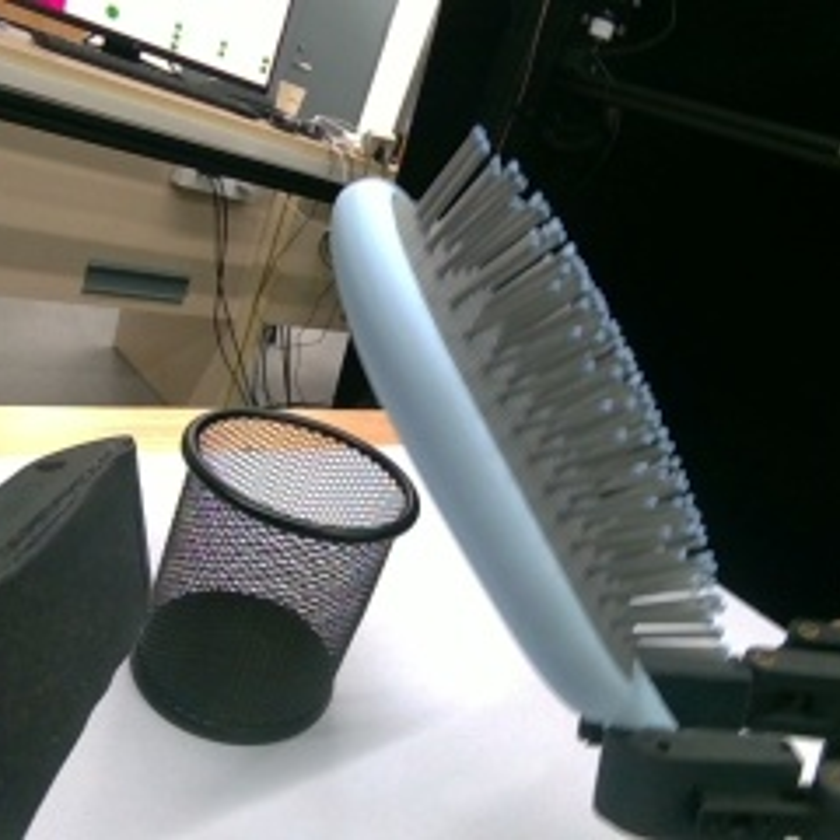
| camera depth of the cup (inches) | 10.6 |
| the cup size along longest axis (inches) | 4.9 |
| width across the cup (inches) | 3.0 |
